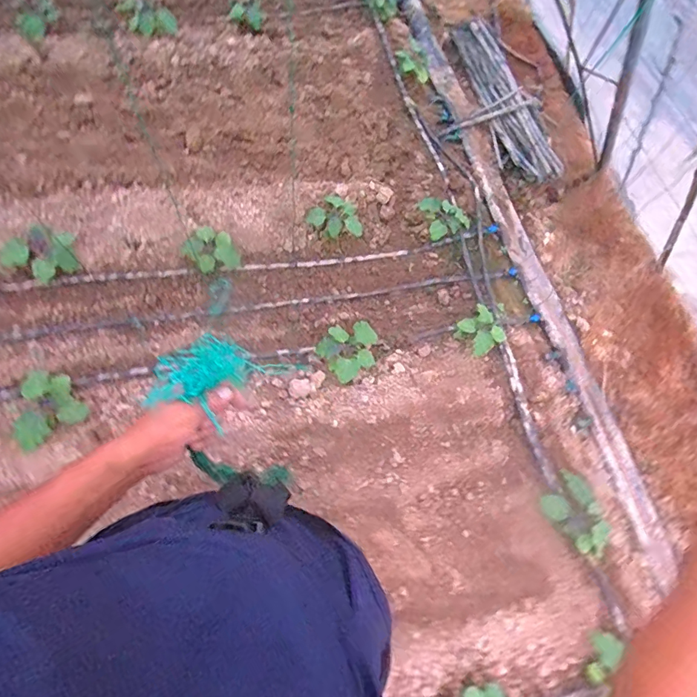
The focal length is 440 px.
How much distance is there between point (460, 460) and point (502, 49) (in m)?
2.004

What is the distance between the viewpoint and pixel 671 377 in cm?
166.5

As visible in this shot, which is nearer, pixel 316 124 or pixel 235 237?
pixel 235 237

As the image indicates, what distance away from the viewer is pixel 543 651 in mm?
1319

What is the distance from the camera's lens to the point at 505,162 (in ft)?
6.694

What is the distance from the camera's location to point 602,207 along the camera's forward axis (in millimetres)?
1927

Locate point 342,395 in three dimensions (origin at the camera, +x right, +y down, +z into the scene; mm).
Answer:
(-22, 164, 1537)

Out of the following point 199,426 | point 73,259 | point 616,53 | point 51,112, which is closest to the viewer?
point 199,426

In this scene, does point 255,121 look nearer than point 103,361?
No

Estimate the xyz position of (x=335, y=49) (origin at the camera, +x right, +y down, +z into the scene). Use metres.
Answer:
(-0.064, -1.482, 2.183)

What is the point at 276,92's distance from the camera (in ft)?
6.832

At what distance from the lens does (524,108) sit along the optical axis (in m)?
2.063

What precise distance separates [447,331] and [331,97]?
4.226 ft

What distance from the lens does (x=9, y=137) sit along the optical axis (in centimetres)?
199.2

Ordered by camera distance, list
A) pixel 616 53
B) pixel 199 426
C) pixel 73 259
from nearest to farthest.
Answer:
pixel 199 426 < pixel 616 53 < pixel 73 259

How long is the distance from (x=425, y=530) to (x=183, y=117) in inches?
77.60

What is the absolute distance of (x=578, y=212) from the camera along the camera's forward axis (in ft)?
6.453

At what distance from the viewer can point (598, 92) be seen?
5.608ft

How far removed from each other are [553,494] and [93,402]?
160.9cm

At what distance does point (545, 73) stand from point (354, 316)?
5.352 ft

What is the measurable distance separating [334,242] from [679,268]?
1575 millimetres

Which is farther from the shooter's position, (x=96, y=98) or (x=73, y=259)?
(x=96, y=98)

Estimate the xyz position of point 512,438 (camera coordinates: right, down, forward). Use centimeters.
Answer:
(59.4, 32.8, 159.9)
